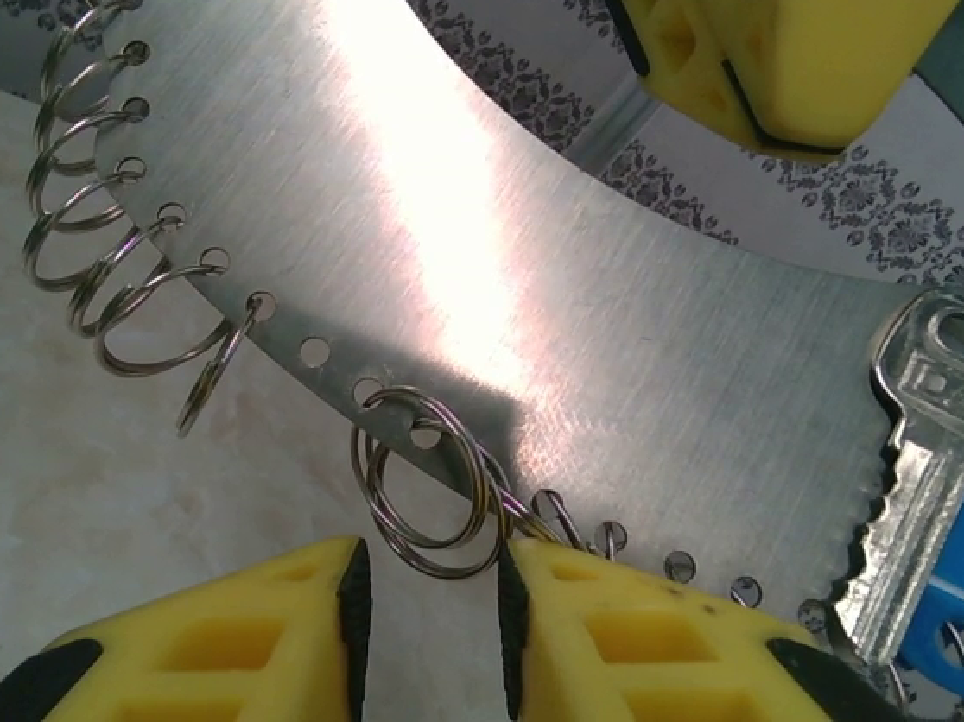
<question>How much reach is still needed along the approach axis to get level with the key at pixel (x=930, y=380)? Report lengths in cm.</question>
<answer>1.1 centimetres</answer>
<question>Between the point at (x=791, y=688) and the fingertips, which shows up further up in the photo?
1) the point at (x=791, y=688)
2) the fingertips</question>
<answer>2</answer>
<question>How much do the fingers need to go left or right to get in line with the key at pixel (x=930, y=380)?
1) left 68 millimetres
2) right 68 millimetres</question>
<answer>2</answer>
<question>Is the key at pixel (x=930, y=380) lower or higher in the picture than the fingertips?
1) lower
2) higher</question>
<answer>2</answer>
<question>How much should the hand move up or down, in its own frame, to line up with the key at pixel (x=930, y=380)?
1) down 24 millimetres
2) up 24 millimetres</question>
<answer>2</answer>
